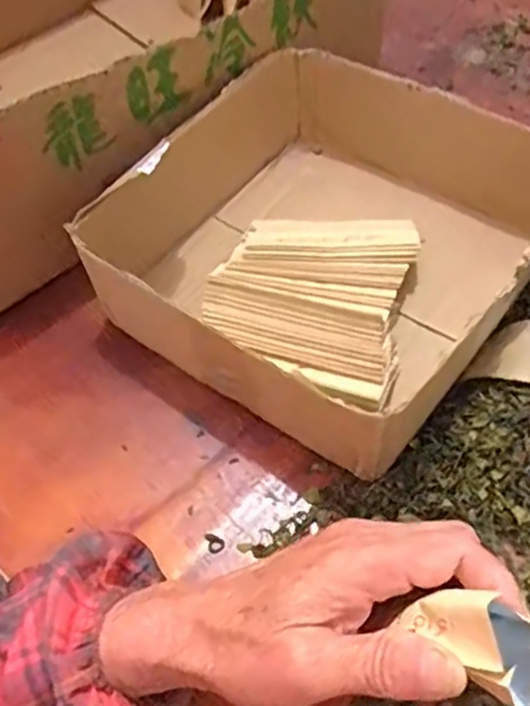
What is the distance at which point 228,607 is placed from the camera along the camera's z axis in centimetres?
28.1

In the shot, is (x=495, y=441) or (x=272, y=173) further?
(x=272, y=173)

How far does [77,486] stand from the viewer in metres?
0.40

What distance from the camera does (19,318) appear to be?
467 millimetres

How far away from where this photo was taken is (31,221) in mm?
439

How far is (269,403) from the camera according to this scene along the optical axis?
37.8 centimetres

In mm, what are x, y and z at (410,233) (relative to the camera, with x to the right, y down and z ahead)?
(93, -76, 445)

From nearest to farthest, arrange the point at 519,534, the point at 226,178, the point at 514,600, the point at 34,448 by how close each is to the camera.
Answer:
the point at 514,600, the point at 519,534, the point at 34,448, the point at 226,178

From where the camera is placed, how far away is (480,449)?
362mm

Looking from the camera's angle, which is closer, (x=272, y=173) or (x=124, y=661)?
(x=124, y=661)

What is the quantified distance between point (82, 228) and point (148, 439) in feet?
0.42

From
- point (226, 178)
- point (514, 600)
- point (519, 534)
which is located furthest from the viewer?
point (226, 178)

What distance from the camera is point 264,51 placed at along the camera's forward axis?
0.47 meters

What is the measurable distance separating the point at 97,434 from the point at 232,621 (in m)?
0.18

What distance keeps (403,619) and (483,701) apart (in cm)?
8.9

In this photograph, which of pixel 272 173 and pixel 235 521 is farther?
pixel 272 173

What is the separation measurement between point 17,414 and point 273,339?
0.564ft

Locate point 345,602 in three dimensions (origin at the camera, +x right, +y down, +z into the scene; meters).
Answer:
(0.032, 0.099, 0.264)

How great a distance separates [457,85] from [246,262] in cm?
27.1

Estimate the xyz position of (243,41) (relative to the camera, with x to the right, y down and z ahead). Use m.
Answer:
(-0.014, -0.196, 0.452)

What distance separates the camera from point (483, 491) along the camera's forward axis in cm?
36.3

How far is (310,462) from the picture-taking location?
0.40 meters
